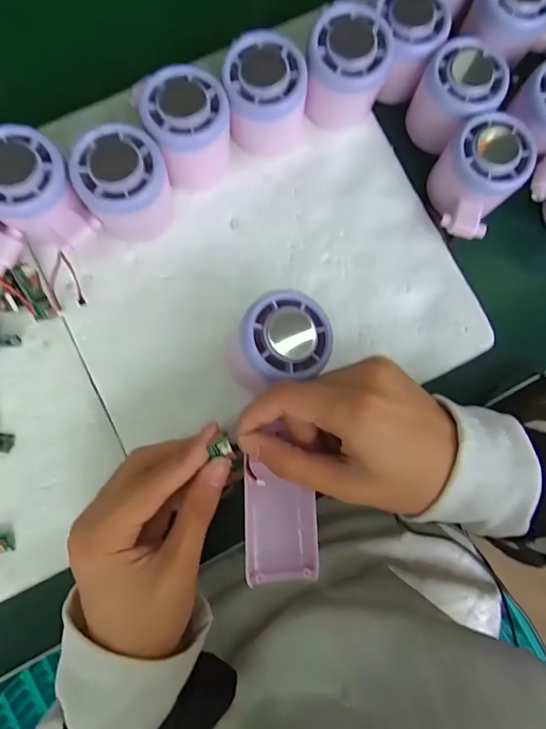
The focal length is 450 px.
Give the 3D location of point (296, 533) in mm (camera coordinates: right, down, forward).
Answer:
(14, 102, 274)

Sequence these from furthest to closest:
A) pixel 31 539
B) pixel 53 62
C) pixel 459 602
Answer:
1. pixel 53 62
2. pixel 459 602
3. pixel 31 539

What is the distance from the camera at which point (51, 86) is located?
0.756 metres

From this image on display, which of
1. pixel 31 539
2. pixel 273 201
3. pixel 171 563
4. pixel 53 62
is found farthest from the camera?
pixel 53 62

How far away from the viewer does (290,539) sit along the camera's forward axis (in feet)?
0.898

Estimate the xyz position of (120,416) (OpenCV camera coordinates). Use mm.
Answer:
(-105, 36, 312)

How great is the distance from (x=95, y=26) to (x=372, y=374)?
824 millimetres

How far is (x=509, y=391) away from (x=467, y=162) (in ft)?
0.540

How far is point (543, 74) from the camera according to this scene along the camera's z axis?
1.021 ft

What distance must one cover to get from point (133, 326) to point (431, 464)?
0.214 m

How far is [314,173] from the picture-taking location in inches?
13.33

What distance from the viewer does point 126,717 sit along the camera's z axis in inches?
9.18

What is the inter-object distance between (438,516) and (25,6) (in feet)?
2.904

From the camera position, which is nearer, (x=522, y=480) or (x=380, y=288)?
(x=522, y=480)

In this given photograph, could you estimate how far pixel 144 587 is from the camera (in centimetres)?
23.4

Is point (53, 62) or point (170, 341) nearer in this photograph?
point (170, 341)

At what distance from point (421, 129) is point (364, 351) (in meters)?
0.174

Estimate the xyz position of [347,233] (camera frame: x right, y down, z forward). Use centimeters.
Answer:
(5.5, -9.7, 33.5)

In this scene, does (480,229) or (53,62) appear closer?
(480,229)

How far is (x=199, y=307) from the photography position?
319 mm

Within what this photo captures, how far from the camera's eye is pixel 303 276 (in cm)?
32.8

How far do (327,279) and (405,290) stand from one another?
58 mm

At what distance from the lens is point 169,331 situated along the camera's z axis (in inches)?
12.58
